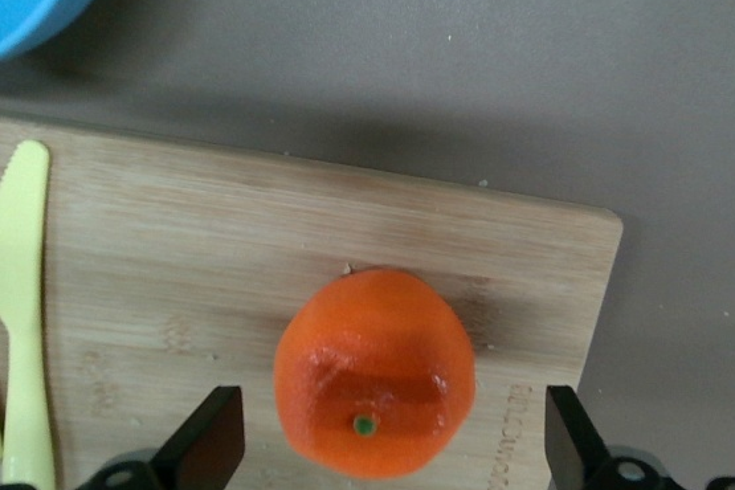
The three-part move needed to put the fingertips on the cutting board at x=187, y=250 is 88 mm to the left, 39 mm up and 48 mm forward.
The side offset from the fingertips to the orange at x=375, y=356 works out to 7 mm to the left.
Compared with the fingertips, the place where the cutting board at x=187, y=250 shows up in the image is higher.
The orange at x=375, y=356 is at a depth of 165 mm.
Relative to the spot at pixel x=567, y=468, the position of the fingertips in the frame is higher.
